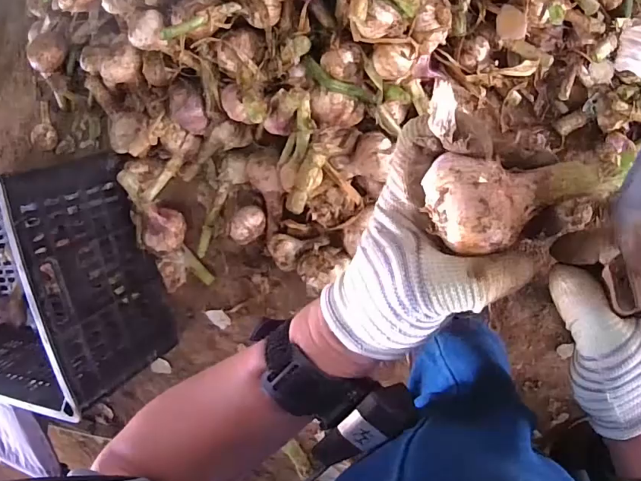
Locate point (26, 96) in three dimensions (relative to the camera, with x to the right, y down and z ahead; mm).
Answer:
(-485, -220, 627)

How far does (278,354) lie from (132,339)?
0.384 meters

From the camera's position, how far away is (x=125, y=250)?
58.6 centimetres

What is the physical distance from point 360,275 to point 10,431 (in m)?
0.708

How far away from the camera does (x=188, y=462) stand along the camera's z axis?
0.890 feet

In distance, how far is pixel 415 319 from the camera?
0.211 m

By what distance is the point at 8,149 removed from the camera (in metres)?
0.672

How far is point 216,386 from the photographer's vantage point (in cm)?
28.5

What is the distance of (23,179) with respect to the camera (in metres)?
0.428

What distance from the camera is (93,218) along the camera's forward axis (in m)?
0.527

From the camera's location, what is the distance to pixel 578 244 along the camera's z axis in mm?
210

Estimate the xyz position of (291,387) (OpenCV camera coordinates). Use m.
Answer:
(-0.016, 0.085, 0.259)

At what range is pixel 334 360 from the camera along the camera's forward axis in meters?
0.259

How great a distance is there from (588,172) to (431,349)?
0.246 metres

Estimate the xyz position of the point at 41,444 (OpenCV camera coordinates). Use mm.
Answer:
(-419, 332, 575)
